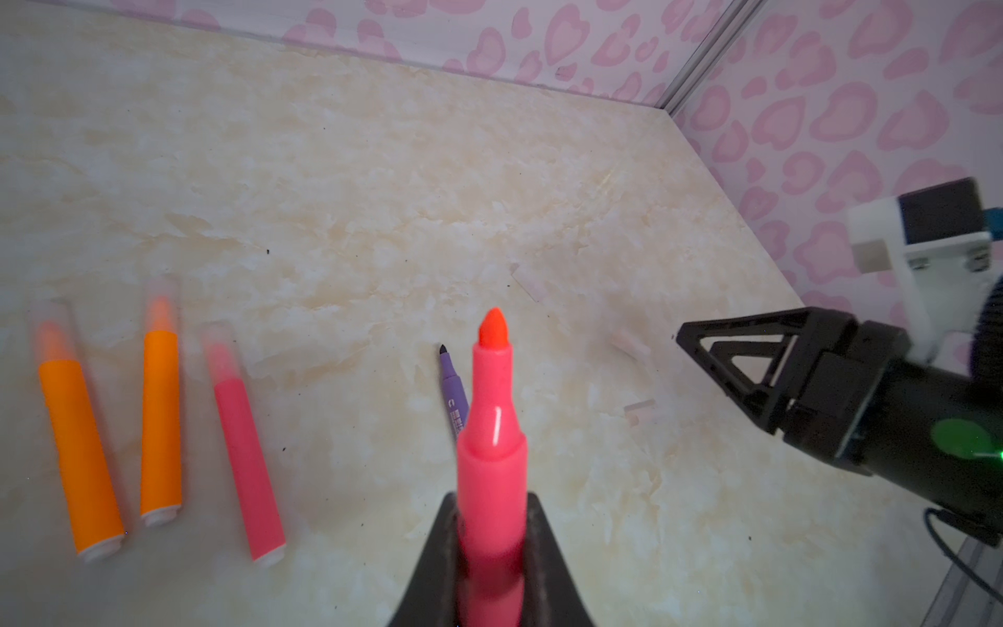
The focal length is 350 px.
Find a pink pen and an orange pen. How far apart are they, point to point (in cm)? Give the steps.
Pink pen: at (263, 525), depth ≈ 18.5 cm
Orange pen: at (162, 384), depth ≈ 19.7 cm
Offset in the image plane ≈ 9.3 cm
Depth offset = 19.7 - 18.5 = 1.2 cm
Total distance = √(offset in the image plane² + depth offset²) = √(9.3² + 1.2²) = 9.4 cm
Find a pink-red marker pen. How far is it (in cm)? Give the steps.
Pixel: (492, 451)
Edge pixels: (457, 467), (527, 467)
Span in the image = 527 - 457 = 70 px
True span ≈ 1.4 cm
Distance = focal length × true span / span in the image = 350 × 1.4 / 70 = 7.0 cm
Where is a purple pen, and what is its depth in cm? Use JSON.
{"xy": [454, 397], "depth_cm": 25.5}
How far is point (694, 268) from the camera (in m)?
0.47
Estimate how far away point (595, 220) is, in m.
0.43
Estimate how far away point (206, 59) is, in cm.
32.8
